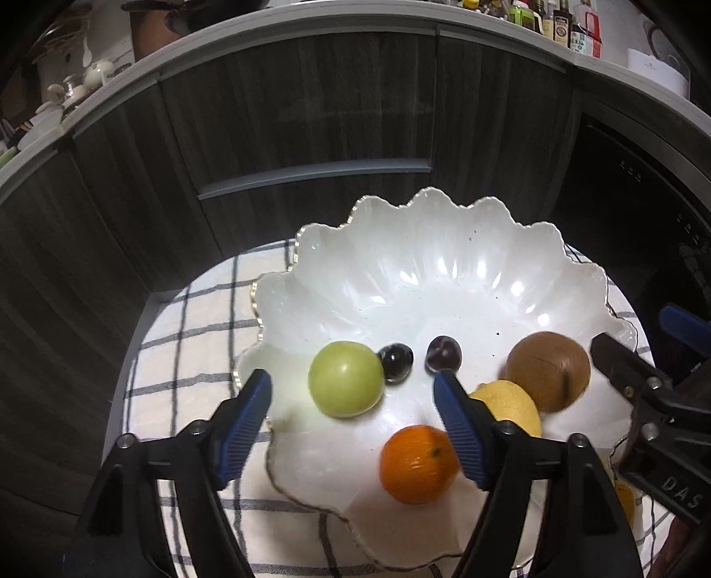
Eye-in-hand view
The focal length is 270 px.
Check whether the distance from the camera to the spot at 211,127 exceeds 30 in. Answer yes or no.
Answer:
No
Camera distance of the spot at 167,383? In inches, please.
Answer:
Maybe 8 in.
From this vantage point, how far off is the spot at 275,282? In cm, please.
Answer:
19 cm.
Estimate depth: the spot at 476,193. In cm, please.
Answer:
64 cm from the camera.
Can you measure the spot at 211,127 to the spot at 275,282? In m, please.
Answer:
Around 0.53 m.
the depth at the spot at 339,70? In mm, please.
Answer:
397 mm, roughly.
